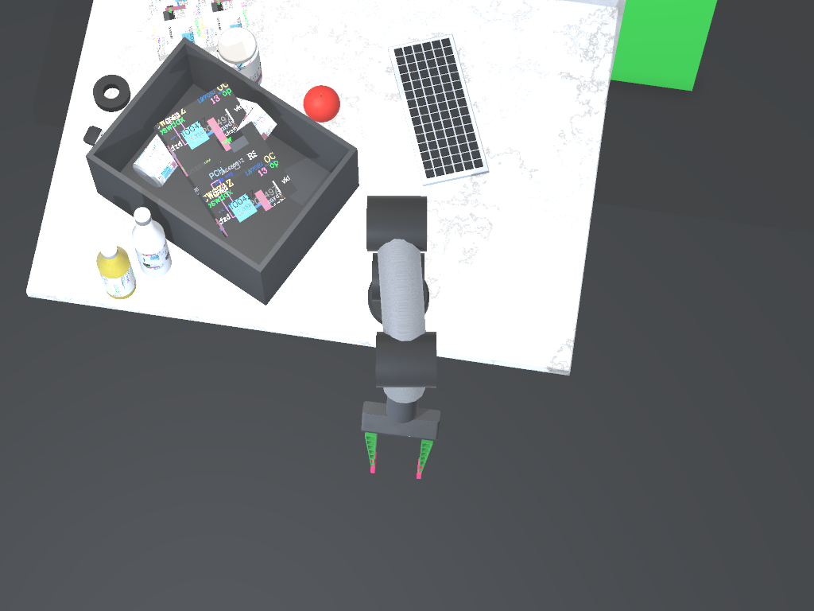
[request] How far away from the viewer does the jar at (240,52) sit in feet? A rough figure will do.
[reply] I'd estimate 13 feet.
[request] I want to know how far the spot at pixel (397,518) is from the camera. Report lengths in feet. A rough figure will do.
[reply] The depth is 16 feet.
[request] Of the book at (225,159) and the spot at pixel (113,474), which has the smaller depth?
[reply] The book at (225,159) is in front.
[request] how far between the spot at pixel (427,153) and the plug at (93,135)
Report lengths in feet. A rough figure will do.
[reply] Roughly 2 feet in a straight line.
